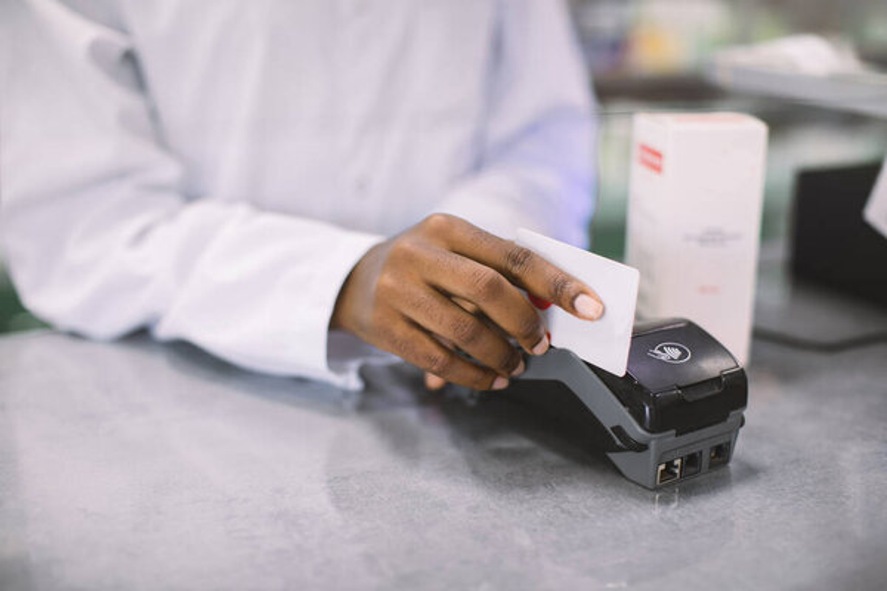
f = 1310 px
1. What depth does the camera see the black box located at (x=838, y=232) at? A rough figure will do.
970 mm
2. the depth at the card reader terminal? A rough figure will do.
656 mm
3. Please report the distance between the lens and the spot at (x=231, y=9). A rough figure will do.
905 mm
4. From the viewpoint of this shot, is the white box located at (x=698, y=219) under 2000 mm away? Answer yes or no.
yes
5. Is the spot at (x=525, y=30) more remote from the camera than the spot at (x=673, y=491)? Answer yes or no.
yes
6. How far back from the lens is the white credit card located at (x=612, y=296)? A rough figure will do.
649 mm
